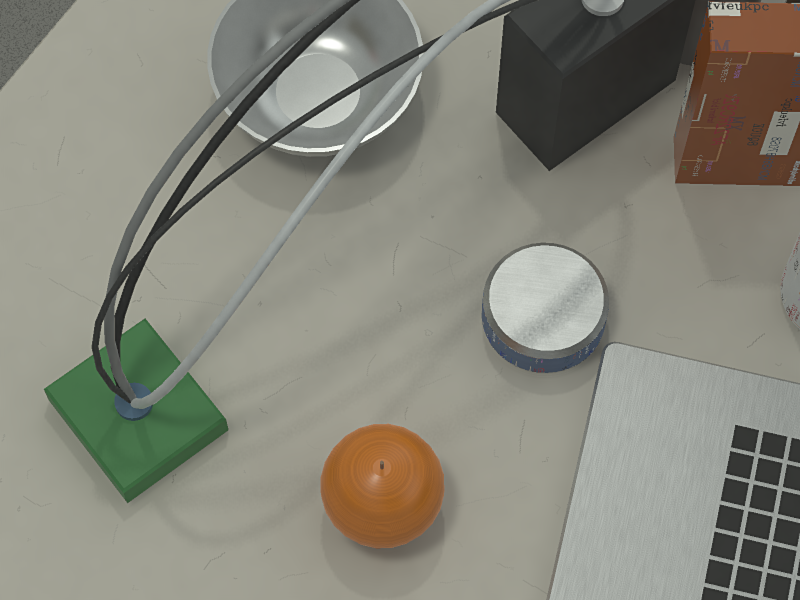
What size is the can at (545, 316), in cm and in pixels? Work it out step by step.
Actual span: about 8.8 cm
Edge pixels: (545, 243), (545, 372)
Apparent span = 372 - 243 = 129 px
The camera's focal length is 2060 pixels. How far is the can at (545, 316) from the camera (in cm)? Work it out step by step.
Depth = focal length * actual span / apparent span = 2060 * 8.8 / 129 = 140.5 cm
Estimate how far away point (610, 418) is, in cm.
137.3
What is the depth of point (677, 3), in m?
1.367
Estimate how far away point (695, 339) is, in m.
1.408
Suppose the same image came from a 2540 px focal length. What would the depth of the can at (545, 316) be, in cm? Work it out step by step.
Depth = focal length * actual span / apparent span = 2540 * 8.8 / 129 = 173.3 cm
